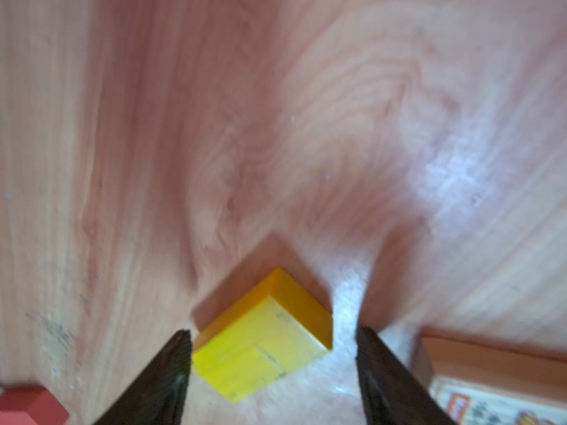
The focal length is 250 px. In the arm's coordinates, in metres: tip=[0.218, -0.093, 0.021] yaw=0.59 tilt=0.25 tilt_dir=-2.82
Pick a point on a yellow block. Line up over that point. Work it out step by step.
Yellow block: at (261, 354)
Spot straight below the gripper: (277, 343)
Error right in the image ≈ -0.005 m
Error up in the image ≈ -0.002 m
Image right, in the arm's axes = (cos(yaw), sin(yaw)) = (cos(0.59), sin(0.59)) = (0.831, 0.556)
Image up, in the arm's axes = (-sin(yaw), cos(yaw)) = (-0.556, 0.831)
Move = error right * image right + error up * image up = -0.005 * (0.831, 0.556) + (-0.002) * (-0.556, 0.831) = (-0.003, -0.004) m
New position = tip + move = (0.218, -0.093) + (-0.003, -0.004) = (0.215, -0.097) m
Length of the move = sqrt((-0.003)^2 + (-0.004)^2) = 0.005 m
Lined up before moving (within 0.02 m)? 0.005 < 0.02, so yes
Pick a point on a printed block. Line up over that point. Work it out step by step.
Printed block: at (509, 393)
Spot straight below the gripper: (277, 343)
Error right in the image ≈ 0.071 m
Error up in the image ≈ 0.004 m
Image right, in the arm's axes = (cos(yaw), sin(yaw)) = (cos(0.59), sin(0.59)) = (0.831, 0.556)
Image up, in the arm's axes = (-sin(yaw), cos(yaw)) = (-0.556, 0.831)
Move = error right * image right + error up * image up = 0.071 * (0.831, 0.556) + 0.004 * (-0.556, 0.831) = (0.057, 0.043) m
New position = tip + move = (0.218, -0.093) + (0.057, 0.043) = (0.275, -0.050) m
Length of the move = sqrt(0.057^2 + 0.043^2) = 0.071 m
Lined up before moving (within 0.02 m)? 0.071 >= 0.02, so no
